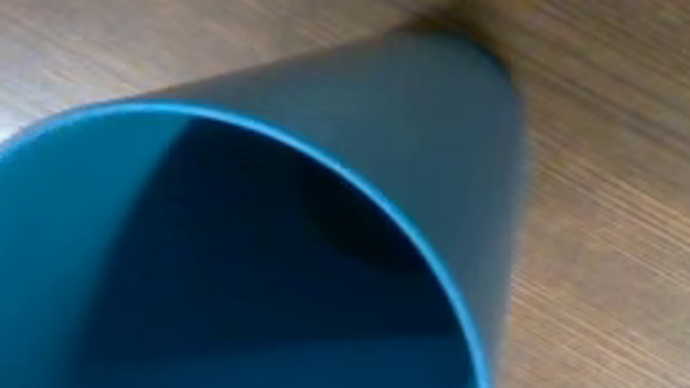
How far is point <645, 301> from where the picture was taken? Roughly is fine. 28 centimetres
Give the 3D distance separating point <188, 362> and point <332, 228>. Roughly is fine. 9 centimetres
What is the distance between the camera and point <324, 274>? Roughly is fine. 27 centimetres
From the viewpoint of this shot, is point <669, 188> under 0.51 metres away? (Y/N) Y
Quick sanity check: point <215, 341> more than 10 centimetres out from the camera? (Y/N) Y
